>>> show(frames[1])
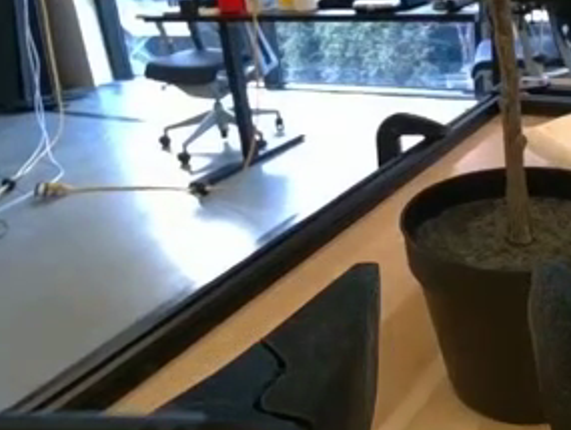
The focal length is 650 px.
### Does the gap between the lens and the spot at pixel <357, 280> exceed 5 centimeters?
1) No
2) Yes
2

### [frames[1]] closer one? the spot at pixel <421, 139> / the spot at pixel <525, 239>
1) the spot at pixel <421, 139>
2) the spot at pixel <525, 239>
2

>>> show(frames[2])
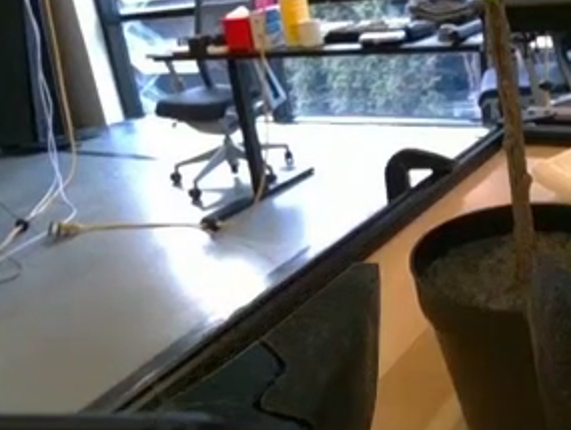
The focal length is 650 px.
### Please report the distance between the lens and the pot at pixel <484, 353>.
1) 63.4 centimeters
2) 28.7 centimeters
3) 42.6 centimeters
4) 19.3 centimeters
2

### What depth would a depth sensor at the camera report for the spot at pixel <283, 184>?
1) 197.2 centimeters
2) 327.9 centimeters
2

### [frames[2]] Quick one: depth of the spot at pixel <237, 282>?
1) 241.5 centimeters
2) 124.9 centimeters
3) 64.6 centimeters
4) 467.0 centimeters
1

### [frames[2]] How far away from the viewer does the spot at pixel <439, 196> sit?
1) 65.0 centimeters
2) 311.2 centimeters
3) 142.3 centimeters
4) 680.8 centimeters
1

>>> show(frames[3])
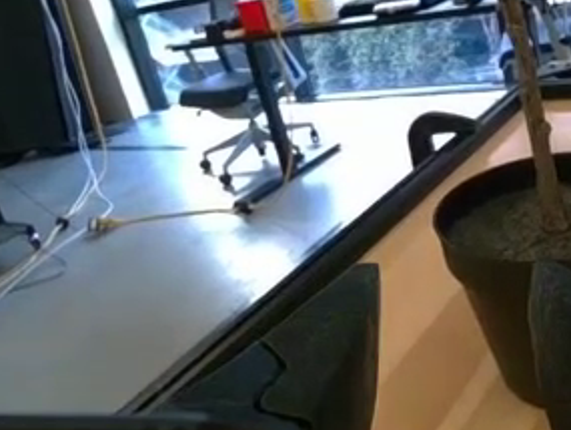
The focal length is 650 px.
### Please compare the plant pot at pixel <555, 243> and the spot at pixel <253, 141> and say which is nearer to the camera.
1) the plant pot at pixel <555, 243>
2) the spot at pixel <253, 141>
1

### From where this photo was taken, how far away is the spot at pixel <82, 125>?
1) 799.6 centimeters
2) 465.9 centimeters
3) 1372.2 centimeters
2

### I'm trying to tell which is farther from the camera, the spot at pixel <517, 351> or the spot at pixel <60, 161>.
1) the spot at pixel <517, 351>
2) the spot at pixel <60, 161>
2

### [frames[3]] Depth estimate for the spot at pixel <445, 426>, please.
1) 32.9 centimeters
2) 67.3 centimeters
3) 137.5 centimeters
1

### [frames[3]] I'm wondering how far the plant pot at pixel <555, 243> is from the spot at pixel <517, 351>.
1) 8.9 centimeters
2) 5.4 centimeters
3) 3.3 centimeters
2

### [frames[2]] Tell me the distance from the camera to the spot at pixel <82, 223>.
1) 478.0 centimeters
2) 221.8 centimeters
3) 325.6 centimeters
3

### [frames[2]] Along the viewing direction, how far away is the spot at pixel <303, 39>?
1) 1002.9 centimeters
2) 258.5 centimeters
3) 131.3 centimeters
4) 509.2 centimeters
2

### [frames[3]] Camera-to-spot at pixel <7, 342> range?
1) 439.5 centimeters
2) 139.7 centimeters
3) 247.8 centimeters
3

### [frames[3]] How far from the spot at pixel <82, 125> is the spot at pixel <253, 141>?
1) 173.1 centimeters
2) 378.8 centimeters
1

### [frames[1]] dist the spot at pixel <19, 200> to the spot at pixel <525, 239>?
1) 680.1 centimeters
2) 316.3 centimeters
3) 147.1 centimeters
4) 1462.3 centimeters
2

